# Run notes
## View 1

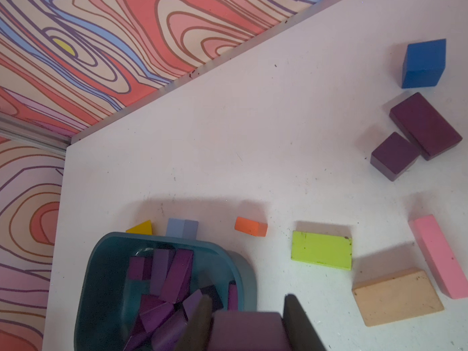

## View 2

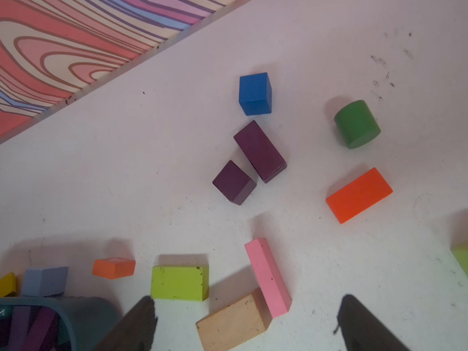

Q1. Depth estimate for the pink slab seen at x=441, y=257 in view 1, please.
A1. 0.174 m

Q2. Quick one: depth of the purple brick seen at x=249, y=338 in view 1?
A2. 0.072 m

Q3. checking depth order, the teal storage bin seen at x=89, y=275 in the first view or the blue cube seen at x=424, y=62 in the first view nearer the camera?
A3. the blue cube

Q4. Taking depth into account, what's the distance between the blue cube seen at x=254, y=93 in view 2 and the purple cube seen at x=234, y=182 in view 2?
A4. 0.092 m

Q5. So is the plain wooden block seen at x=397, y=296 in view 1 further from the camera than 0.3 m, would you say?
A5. no

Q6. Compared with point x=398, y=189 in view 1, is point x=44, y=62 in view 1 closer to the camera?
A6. no

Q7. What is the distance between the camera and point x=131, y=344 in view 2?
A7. 0.076 m

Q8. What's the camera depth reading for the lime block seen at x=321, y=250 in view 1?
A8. 0.231 m

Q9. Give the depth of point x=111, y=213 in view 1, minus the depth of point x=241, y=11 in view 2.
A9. 0.126 m

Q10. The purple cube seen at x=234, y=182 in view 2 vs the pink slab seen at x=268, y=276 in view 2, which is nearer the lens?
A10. the pink slab

